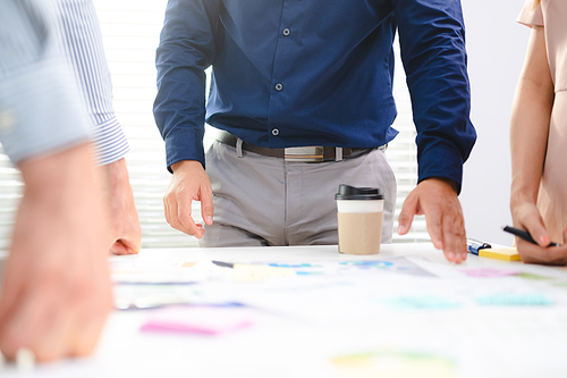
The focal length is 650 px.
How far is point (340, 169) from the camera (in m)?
1.507
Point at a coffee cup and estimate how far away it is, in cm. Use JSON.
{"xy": [360, 219], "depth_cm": 117.5}
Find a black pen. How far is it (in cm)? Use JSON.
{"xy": [525, 235], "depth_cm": 110.5}
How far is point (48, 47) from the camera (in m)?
0.697
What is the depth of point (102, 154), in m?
1.147
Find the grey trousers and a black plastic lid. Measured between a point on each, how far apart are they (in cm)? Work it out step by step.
Grey trousers: at (287, 196), depth ~ 149.6 cm
Black plastic lid: at (358, 193), depth ~ 115.3 cm
Gap across the image ~ 12.5 cm
Depth gap = 149.6 - 115.3 = 34.3 cm
Distance = sqrt(gap across the image**2 + depth gap**2) = sqrt(12.5**2 + 34.3**2) = 36.5 cm
